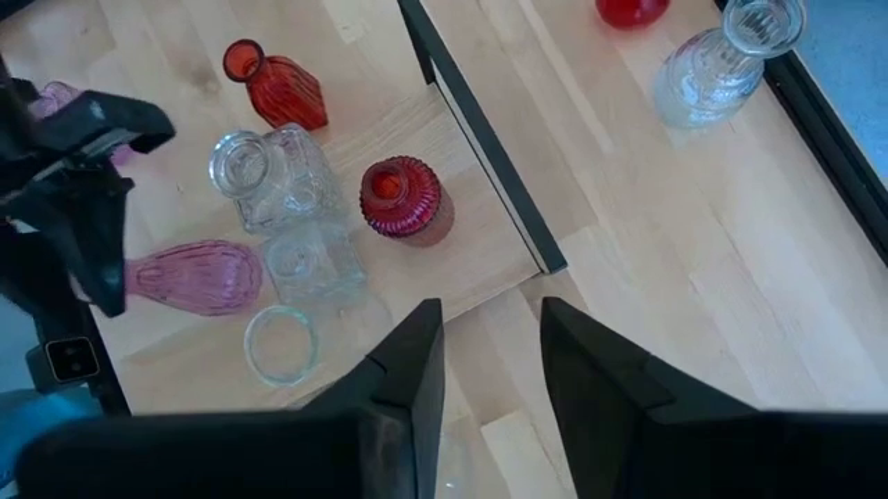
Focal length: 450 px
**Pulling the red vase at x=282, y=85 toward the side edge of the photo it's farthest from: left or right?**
Right

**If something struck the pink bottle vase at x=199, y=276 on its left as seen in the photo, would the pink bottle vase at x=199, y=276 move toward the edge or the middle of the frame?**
The middle

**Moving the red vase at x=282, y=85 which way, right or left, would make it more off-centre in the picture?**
Left

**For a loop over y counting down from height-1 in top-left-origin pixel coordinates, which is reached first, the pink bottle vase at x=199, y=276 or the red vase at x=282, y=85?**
The pink bottle vase

